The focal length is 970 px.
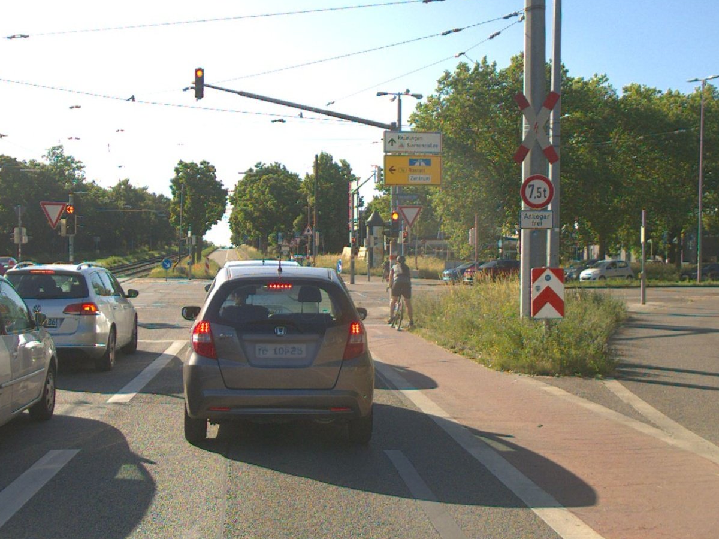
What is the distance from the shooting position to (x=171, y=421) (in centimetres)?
937

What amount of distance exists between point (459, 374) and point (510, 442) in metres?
5.55

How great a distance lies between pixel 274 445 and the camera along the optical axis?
8.24 meters

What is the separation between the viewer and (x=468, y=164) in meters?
78.3

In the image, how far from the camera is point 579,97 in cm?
8051

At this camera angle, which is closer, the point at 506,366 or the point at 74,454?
the point at 74,454

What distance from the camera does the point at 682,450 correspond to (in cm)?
858

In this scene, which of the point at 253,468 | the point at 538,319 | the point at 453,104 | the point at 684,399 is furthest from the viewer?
the point at 453,104

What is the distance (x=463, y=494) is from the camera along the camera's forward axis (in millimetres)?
6739

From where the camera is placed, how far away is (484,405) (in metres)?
11.0

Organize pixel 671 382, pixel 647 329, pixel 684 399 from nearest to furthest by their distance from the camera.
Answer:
pixel 684 399 < pixel 671 382 < pixel 647 329

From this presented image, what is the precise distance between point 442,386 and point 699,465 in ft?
16.7

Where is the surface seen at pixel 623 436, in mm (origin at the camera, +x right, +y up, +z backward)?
(2449, -1484, -9192)

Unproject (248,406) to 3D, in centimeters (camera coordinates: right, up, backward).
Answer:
(-93, -109, -801)

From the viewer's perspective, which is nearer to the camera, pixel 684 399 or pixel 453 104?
pixel 684 399

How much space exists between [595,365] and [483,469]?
7745 mm

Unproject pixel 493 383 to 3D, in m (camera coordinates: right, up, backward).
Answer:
(1.79, -1.46, -13.13)

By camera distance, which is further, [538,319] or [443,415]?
[538,319]

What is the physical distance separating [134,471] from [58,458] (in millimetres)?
709

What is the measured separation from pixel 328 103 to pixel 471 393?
15.1m

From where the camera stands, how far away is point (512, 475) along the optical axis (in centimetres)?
730

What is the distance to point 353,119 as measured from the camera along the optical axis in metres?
31.8

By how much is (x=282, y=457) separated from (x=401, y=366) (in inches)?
291
